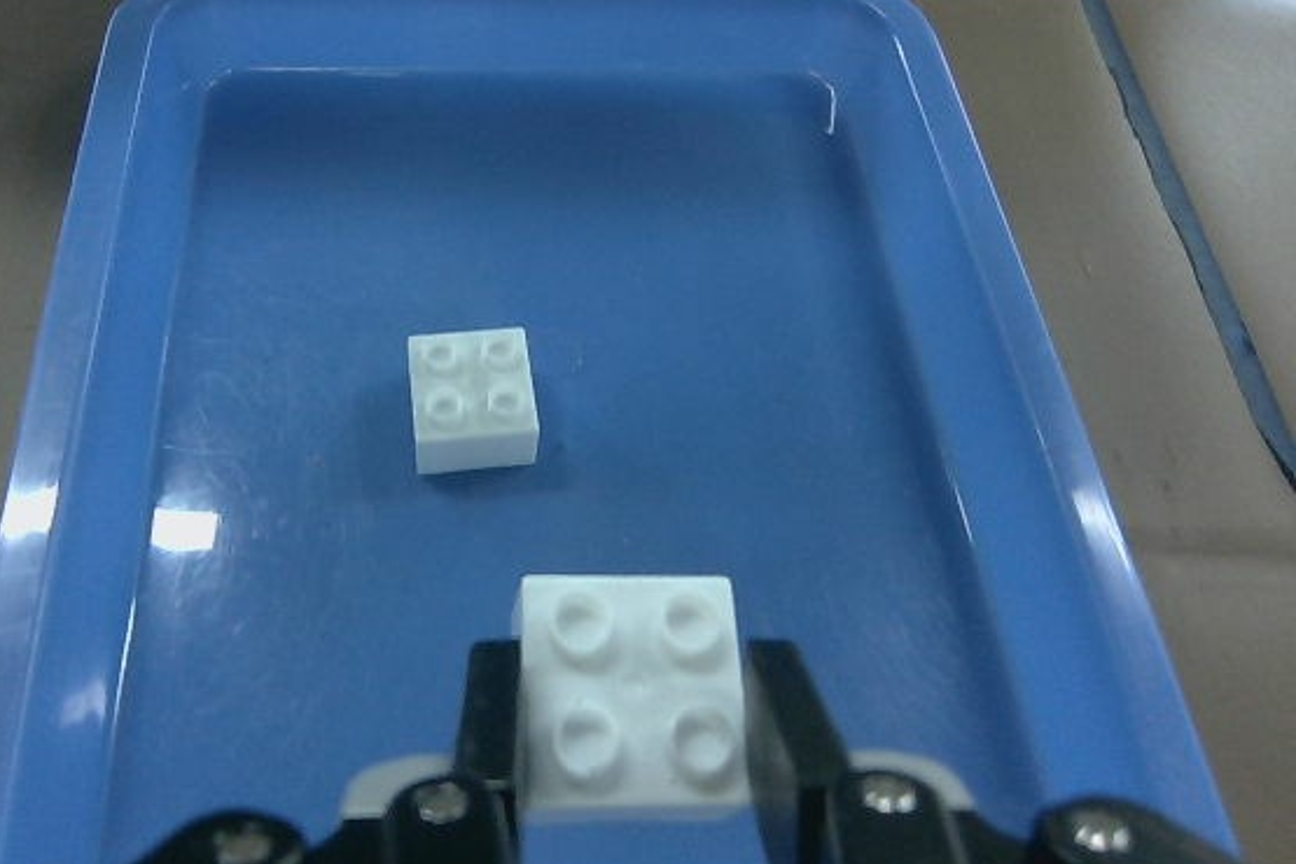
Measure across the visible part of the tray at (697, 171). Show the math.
Real size ≈ 26.1 cm
Edge pixels: (24, 420), (1067, 392)
Size in the image = √((1067 - 24)² + (420 - 392)²) = 1043 px
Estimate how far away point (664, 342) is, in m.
0.320
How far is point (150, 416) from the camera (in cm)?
29.3
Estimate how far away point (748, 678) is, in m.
0.149
